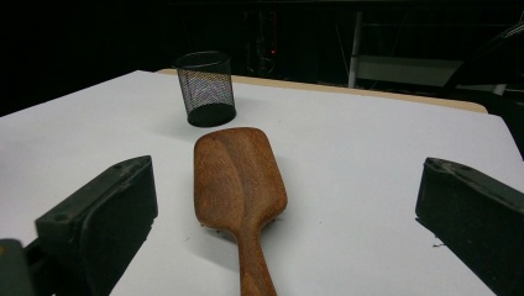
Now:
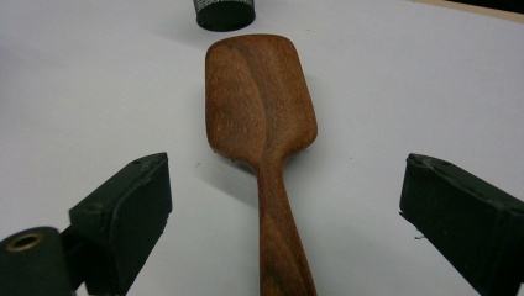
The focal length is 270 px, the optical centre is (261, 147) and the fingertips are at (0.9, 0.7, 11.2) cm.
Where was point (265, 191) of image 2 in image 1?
[244, 253]
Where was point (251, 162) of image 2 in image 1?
[232, 229]
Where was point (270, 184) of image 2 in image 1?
[248, 246]
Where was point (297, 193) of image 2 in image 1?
[274, 256]
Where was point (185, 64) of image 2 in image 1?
[177, 155]
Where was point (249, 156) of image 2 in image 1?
[229, 224]
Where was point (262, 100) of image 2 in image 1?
[240, 178]
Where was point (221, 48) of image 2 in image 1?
[207, 140]
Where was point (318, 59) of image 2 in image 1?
[288, 144]
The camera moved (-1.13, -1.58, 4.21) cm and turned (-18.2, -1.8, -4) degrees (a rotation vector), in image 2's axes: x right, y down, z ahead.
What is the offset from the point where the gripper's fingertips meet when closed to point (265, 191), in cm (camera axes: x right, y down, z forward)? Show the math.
In image 1: (244, 253)
Lens distortion: small
With the camera's turn undone = (244, 253) rotated by (18.2, 1.8, 4) degrees = (249, 161)
Parallax in y = 161 − 191 = -30 px
Pixels from centre = 161 − 147 = 14 px
Depth = (focal length × move down − pixels from centre × move ahead) / parallax = (270 × (-1.58) − 14 × 4.21) / (-30) = (-426.6 − 58.94) / (-30) = -485.54 / (-30) = 16.2 cm
Right of the camera = (x − centre x) × depth / focal length = (265 − 261) × 16.2 / 270 = 0.2 cm
Down from the camera = (y − centre y) × depth / focal length = (191 − 147) × 16.2 / 270 = 2.6 cm
Offset = (right, down, depth) − fingertips = (0.2, 2.6, 16.2) − (0.9, 0.7, 11.2) = (-0.7, 1.9, 5.0) cm
Is that point where the fingertips would close? no
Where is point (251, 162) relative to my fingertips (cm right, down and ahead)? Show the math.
In image 1: (232, 229)
Lens distortion: small
With the camera's turn undone = (232, 229) rotated by (18.2, 1.8, 4) degrees = (239, 139)
Parallax in y = 139 − 162 = -23 px
Pixels from centre = 139 − 147 = -8 px
Depth = (focal length × move down − pixels from centre × move ahead) / parallax = (270 × (-1.58) − (-8) × 4.21) / (-23) = (-426.6 − (-33.68)) / (-23) = -392.92 / (-23) = 17.1 cm
Right of the camera = (x − centre x) × depth / focal length = (251 − 261) × 17.1 / 270 = -0.6 cm
Down from the camera = (y − centre y) × depth / focal length = (162 − 147) × 17.1 / 270 = 0.9 cm
Offset = (right, down, depth) − fingertips = (-0.6, 0.9, 17.1) − (0.9, 0.7, 11.2) = (-1.5, 0.2, 5.9) cm
Is that point where the fingertips would close? no
